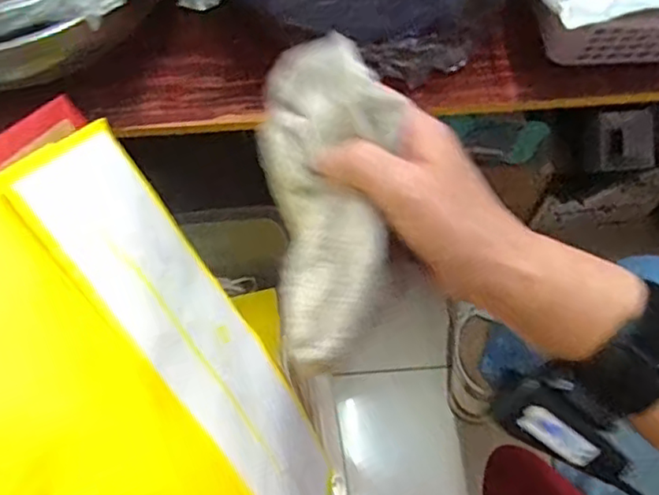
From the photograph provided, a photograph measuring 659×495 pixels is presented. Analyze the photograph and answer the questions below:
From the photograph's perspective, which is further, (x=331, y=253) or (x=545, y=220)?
(x=545, y=220)

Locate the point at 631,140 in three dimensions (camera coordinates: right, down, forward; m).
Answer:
(0.402, -0.143, 0.845)

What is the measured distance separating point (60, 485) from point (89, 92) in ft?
1.09

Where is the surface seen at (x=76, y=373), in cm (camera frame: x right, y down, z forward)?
(-12.3, 6.1, 30.9)

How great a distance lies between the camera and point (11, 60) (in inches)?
20.16

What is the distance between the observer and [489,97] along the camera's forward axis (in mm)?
517

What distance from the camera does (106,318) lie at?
13.18 inches

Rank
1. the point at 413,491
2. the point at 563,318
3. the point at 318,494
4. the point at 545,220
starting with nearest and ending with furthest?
1. the point at 563,318
2. the point at 318,494
3. the point at 413,491
4. the point at 545,220

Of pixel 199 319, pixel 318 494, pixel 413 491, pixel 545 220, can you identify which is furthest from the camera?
pixel 545 220

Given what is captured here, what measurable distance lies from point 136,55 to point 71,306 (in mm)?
284

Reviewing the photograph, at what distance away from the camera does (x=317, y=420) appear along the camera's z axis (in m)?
0.63

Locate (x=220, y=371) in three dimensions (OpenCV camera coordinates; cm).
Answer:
(-7.0, 8.0, 40.6)

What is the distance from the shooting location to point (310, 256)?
1.063 feet

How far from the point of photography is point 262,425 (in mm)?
422

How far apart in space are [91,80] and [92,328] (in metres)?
0.27

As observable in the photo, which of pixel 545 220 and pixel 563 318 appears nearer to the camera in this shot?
pixel 563 318

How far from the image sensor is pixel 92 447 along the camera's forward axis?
30.3 cm

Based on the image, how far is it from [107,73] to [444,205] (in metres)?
0.35

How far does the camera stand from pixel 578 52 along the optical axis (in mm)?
505

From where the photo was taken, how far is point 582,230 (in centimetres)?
93.2

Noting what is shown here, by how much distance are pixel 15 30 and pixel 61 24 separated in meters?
0.03

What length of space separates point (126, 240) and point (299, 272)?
0.12 metres
